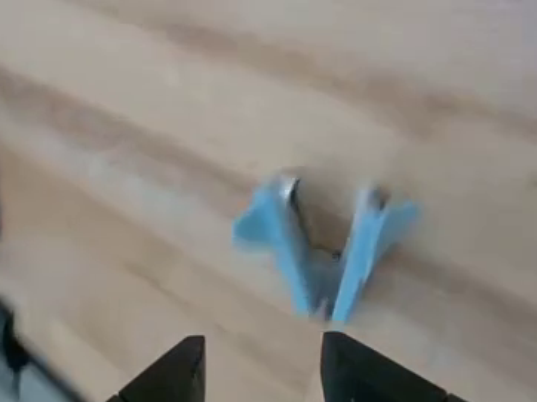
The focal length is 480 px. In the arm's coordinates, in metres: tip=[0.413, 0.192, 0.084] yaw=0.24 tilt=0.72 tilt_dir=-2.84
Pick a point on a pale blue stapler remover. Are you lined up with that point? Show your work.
Pale blue stapler remover: at (324, 276)
Going straight down, the gripper lands at: (375, 272)
Gap right in the image: about -0.021 m
Gap up in the image: about -0.009 m
Image right, in the arm's axes = (cos(yaw), sin(yaw)) = (cos(0.24), sin(0.24)) = (0.971, 0.238)
Image up, in the arm's axes = (-sin(yaw), cos(yaw)) = (-0.238, 0.971)
Move = gap right * image right + gap up * image up = -0.021 * (0.971, 0.238) + (-0.009) * (-0.238, 0.971) = (-0.018, -0.014) m
Target = tip + move = (0.413, 0.192) + (-0.018, -0.014) = (0.395, 0.178) m
Distance to move = sqrt((-0.018)^2 + (-0.014)^2) = 0.023 m
Lined up (within 0.02 m)? 0.023 >= 0.02, so no
